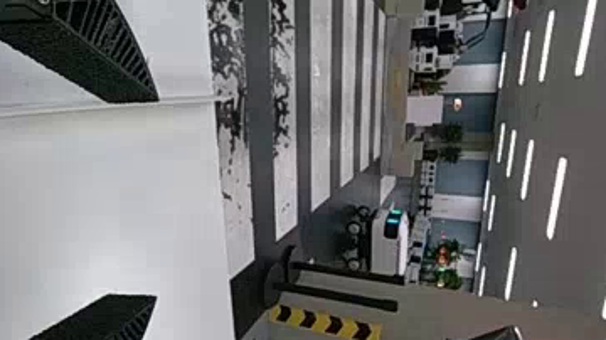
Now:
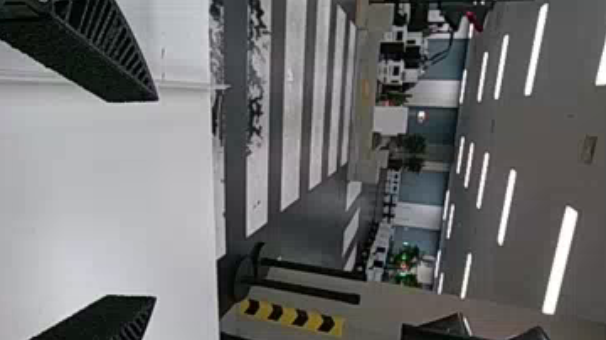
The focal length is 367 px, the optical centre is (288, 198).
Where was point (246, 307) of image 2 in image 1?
[277, 313]
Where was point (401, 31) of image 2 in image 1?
[433, 15]
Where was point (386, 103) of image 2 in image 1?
[419, 92]
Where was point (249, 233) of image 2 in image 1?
[279, 236]
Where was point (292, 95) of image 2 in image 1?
[319, 90]
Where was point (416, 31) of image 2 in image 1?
[450, 14]
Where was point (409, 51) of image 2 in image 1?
[443, 36]
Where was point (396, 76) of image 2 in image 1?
[429, 63]
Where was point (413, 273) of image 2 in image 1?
[452, 268]
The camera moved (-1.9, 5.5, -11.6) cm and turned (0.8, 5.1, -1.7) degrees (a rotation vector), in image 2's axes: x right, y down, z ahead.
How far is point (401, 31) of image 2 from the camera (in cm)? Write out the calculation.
Match in image 1: (433, 15)
Lens distortion: small
Without the rotation = (433, 15) rotated by (-0.8, -5.1, 1.7) degrees = (401, 31)
Parallax in x = 401 - 401 = 0 px, too small to triangulate
Estimated depth ≈ 830.7 cm
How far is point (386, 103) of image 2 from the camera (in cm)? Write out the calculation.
Match in image 1: (419, 92)
Lens distortion: small
Without the rotation = (419, 92) rotated by (-0.8, -5.1, 1.7) degrees = (386, 104)
Parallax in y = 104 - 103 = 1 px, too small to triangulate
Estimated depth ≈ 887.2 cm
